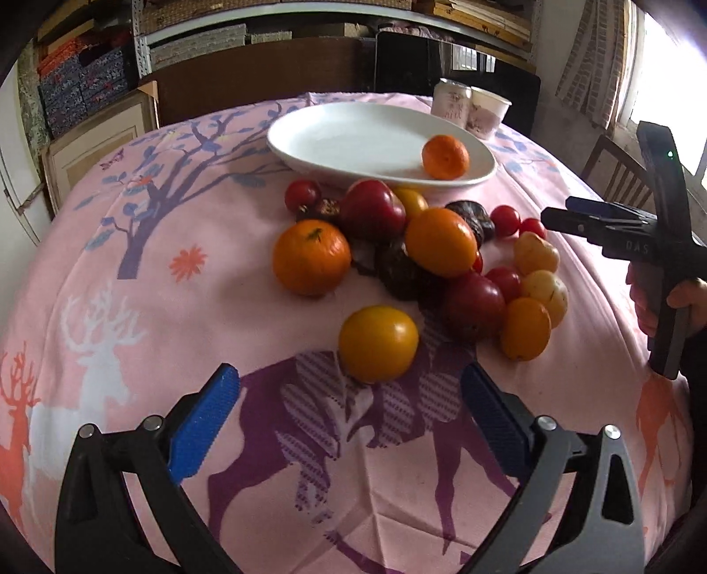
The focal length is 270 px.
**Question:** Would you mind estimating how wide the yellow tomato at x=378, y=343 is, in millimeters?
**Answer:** 38 millimeters

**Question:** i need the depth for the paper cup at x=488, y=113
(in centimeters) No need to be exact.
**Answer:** 33 centimeters

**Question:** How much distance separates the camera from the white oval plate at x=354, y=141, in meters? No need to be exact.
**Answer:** 0.30 meters

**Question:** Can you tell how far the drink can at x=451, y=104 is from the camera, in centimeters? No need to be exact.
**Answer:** 33 centimeters

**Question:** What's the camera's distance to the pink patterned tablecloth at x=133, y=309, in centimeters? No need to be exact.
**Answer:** 15 centimeters

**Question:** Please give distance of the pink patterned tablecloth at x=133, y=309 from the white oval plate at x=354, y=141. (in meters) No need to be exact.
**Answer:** 0.30 meters

